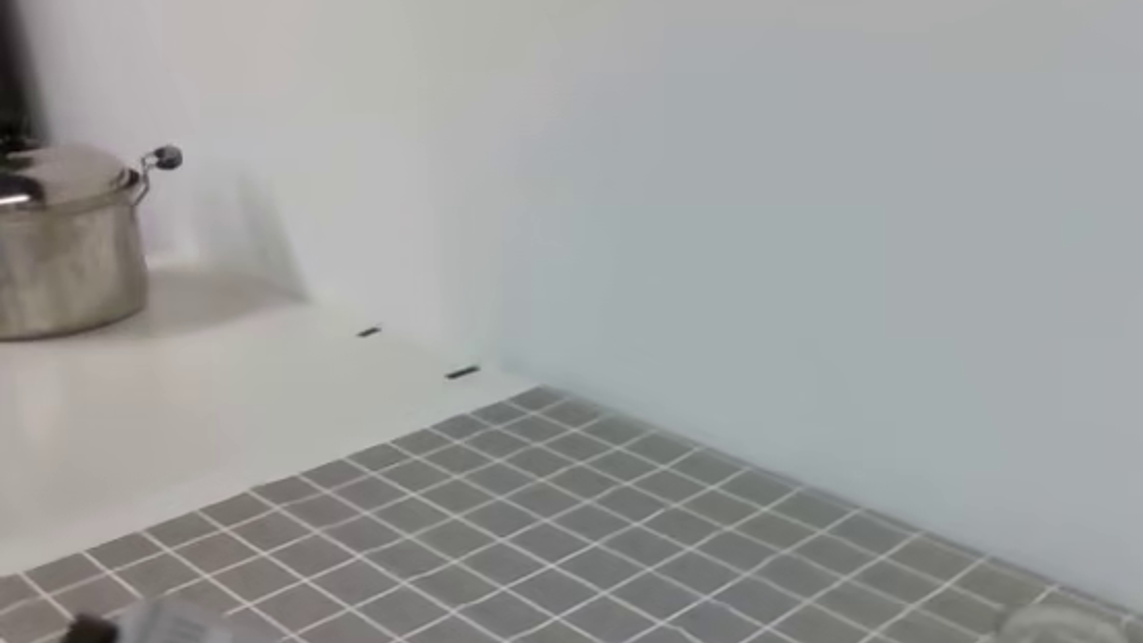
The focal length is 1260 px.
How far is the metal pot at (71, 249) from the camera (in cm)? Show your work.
True size ≈ 18.0 cm
Edges: (91, 148), (91, 326)
Size in the image = 326 − 148 = 178 px
Depth = focal length × true size / size in the image = 1260 × 18.0 / 178 = 127.4 cm
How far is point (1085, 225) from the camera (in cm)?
69.6
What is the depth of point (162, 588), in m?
0.763
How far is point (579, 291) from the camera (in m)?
1.010
